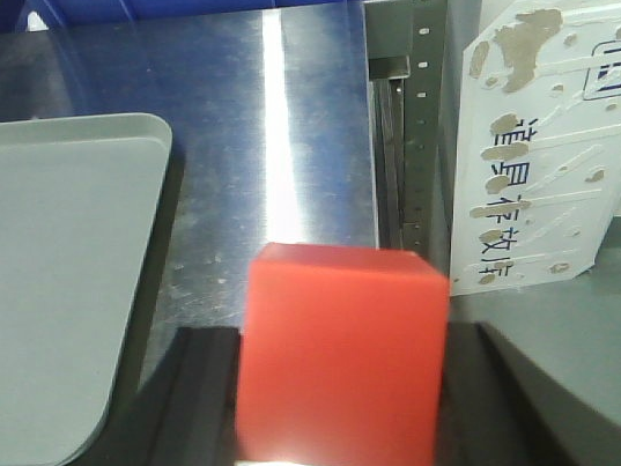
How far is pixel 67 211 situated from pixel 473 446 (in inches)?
13.74

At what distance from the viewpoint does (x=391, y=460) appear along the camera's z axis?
0.09 meters

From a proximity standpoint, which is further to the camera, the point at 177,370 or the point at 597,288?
the point at 597,288

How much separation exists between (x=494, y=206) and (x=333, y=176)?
0.66 m

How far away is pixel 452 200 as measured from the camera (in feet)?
3.16

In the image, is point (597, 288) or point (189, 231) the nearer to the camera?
point (189, 231)

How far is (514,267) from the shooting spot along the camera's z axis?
110.3 cm

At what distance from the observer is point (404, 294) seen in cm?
9.1

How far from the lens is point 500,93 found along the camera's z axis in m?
0.79

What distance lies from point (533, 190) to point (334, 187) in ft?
2.22

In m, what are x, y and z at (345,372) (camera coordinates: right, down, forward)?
(0.005, 0.022, 0.092)

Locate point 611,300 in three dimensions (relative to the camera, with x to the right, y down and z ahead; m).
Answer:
(0.582, 0.130, 1.115)

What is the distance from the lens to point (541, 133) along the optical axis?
2.786ft

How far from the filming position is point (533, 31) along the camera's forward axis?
2.372ft

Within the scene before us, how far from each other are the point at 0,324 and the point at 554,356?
0.98 meters

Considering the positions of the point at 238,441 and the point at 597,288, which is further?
the point at 597,288

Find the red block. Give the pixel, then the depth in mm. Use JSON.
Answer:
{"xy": [341, 345], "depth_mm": 92}

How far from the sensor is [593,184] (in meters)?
0.95
